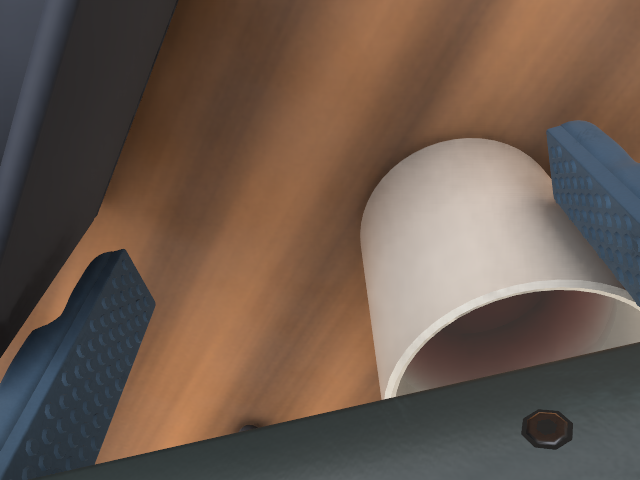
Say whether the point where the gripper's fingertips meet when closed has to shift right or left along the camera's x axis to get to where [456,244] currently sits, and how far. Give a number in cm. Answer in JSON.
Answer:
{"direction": "right", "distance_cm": 2.8}

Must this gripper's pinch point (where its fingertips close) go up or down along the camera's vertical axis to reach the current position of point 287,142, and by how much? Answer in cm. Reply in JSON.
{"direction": "up", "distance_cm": 2.7}

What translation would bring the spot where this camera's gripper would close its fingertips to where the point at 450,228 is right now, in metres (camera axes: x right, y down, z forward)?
(0.028, 0.002, -0.010)

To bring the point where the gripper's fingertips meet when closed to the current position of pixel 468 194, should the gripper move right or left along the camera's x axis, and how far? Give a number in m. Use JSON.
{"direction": "right", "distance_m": 0.035}

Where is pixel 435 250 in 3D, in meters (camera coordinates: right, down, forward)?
(0.028, 0.003, 0.139)

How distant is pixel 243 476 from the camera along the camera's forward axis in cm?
6.3

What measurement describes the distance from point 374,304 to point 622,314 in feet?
0.213

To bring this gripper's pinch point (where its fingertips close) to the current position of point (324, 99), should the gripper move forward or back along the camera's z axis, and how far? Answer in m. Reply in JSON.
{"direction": "forward", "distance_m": 0.029}

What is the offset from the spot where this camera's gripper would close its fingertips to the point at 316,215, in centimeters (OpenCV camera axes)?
(-0.5, -0.4, 5.0)

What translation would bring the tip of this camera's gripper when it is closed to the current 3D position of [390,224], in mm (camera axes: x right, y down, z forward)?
(16, 0, 13)

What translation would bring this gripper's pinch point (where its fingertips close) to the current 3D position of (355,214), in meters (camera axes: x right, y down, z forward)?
(0.008, -0.004, 0.049)

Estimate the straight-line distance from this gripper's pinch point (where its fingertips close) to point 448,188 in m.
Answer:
0.033

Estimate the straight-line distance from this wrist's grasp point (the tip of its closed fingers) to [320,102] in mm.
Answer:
48

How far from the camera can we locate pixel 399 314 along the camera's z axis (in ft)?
0.443

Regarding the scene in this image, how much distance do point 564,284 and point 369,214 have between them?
0.080 meters

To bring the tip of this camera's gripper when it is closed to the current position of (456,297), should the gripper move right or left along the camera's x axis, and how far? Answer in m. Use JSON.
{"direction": "right", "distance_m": 0.025}

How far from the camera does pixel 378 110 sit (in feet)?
0.601

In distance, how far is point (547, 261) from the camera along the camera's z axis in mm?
122

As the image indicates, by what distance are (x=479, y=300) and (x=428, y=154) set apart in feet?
0.240

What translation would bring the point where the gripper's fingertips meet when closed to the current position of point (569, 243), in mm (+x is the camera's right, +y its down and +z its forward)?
(52, 5, -23)
